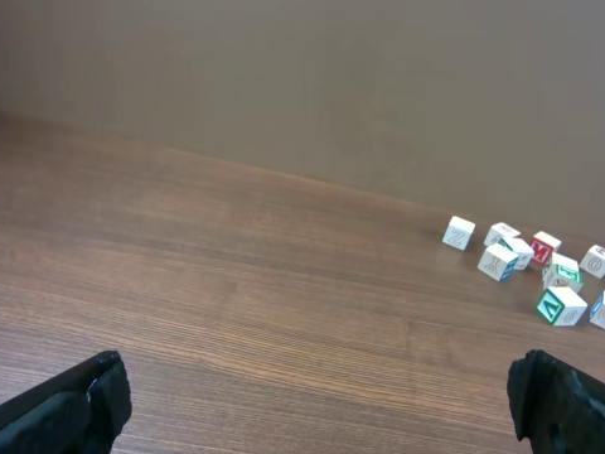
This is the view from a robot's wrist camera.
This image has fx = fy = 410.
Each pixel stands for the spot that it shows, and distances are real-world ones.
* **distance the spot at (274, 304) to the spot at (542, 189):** 0.47 meters
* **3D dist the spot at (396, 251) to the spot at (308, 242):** 0.11 meters
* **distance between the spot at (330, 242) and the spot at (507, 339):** 0.21 meters
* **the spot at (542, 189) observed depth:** 0.60 meters
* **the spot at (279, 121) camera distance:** 0.60 meters
